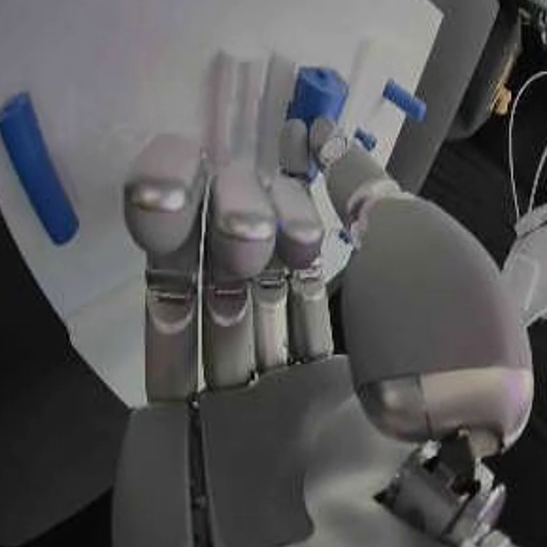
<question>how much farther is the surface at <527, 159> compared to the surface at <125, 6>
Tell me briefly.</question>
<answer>The surface at <527, 159> is farther by 1.57 metres.</answer>
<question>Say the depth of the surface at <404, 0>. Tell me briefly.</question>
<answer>Somewhere near 0.14 metres.</answer>
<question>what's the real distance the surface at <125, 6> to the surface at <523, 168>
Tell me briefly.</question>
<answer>3.22 metres or so.</answer>
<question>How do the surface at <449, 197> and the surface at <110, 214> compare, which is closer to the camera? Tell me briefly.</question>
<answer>The surface at <110, 214> sits closer.</answer>
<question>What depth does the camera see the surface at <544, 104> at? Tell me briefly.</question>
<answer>About 1.30 metres from the camera.</answer>
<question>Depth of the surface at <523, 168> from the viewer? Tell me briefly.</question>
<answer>I'd say 1.69 metres.</answer>
